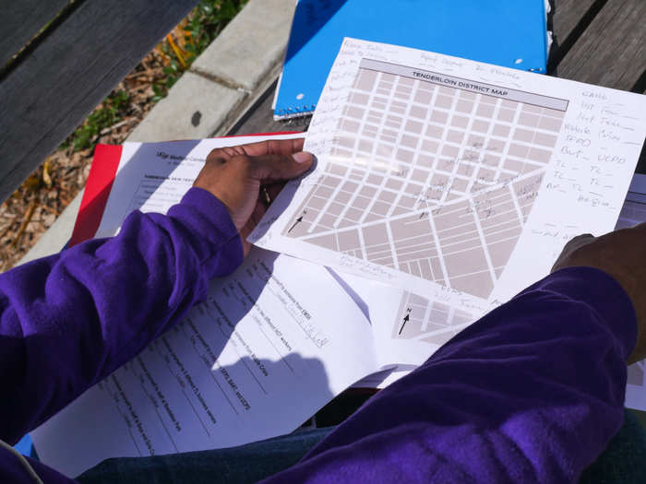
**Question:** Distance of point column 269, row 412 from the lens?
**Answer:** 650 mm

**Question:** How far is the printed form at pixel column 217, row 347 to point column 269, row 412?
**Answer:** 81 mm

**Question:** What's the depth of point column 207, row 335 in this frame?
**Answer:** 701 mm

**Question:** is the camera less than 500 mm away from the printed form at pixel column 217, row 347
Return a boolean.
**Answer:** False

